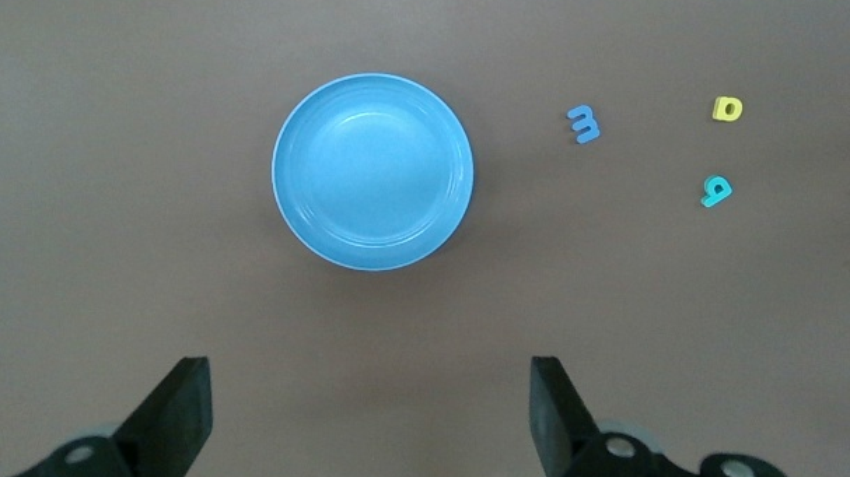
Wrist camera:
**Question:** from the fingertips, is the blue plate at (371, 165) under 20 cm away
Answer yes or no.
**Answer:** No

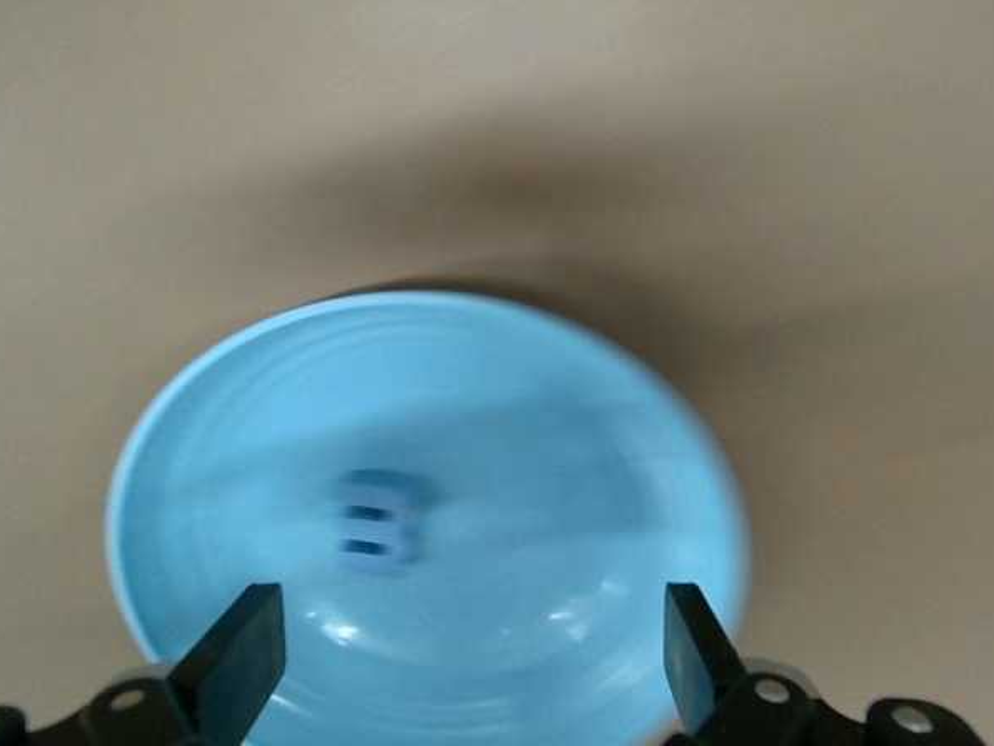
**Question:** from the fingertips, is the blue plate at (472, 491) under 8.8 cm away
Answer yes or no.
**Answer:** Yes

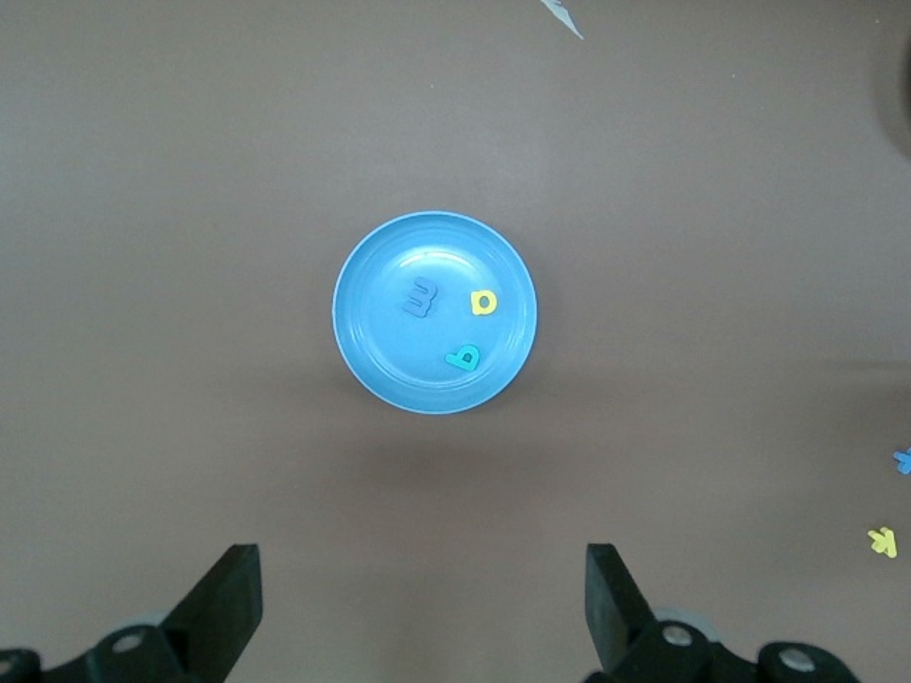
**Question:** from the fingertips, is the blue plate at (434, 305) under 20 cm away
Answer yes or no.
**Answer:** No

